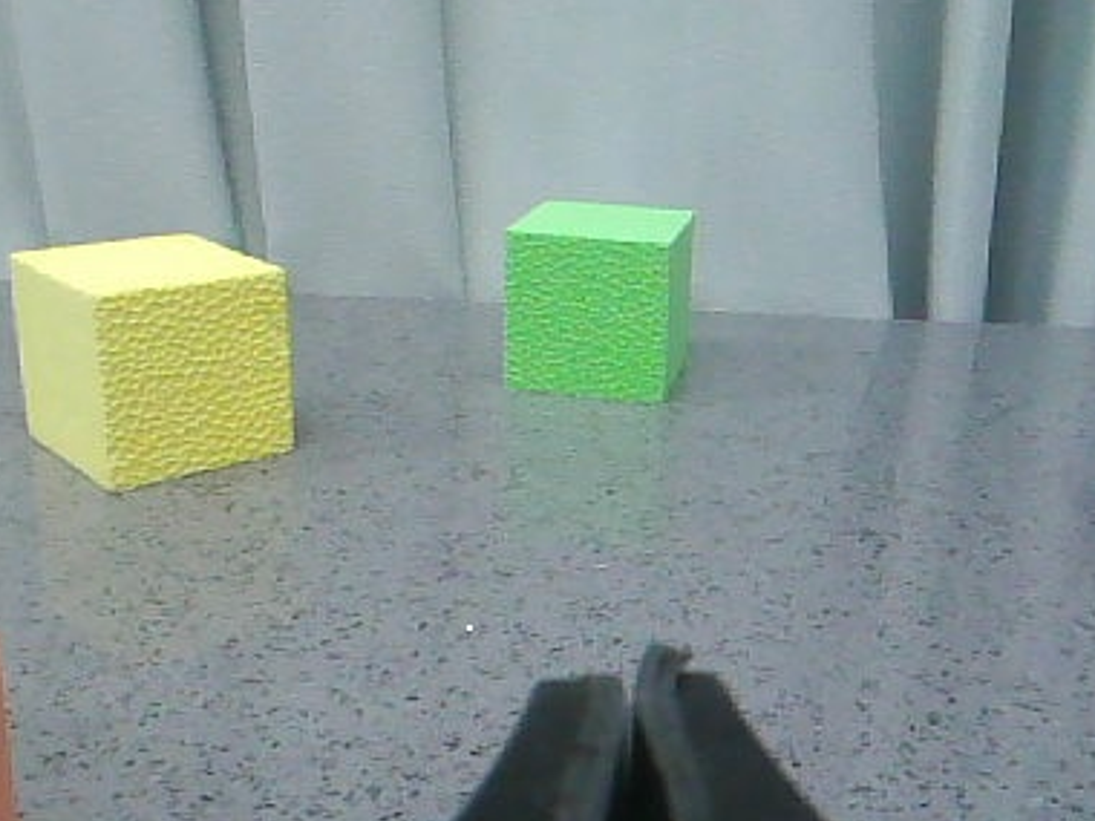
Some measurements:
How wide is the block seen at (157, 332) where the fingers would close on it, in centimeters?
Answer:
approximately 8.3 cm
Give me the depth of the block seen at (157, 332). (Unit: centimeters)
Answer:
approximately 41.0 cm
